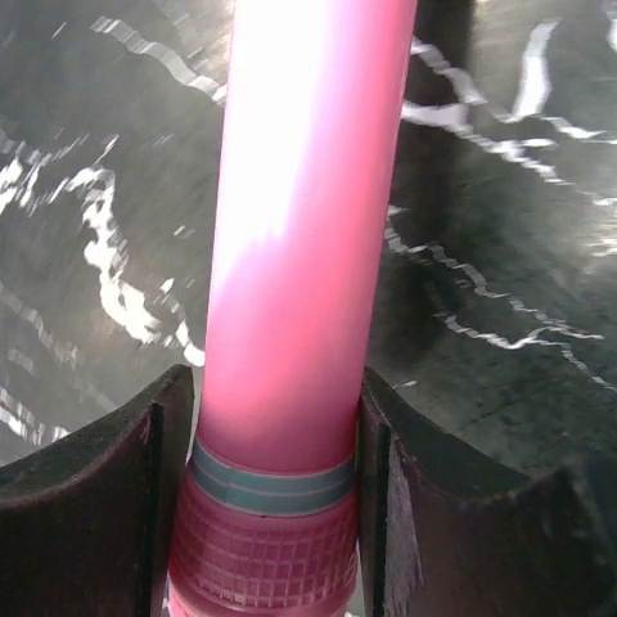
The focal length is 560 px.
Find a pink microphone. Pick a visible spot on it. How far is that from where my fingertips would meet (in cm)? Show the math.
Where the fingertips would meet: at (269, 380), depth ≈ 14.9 cm
Pink microphone: at (265, 526), depth ≈ 10.9 cm
Ahead = object depth - fingertip depth = 10.9 - 14.9 = -4.0 cm
Right of the fingertips ≈ 0.1 cm
Down from the fingertips ≈ 2.4 cm
Total distance = sqrt(ahead^2 + right^2 + down^2) = sqrt((-4.0)^2 + 0.1^2 + 2.4^2) = 4.7 cm
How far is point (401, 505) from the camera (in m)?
0.08
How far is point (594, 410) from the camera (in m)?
0.16
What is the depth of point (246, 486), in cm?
11.0
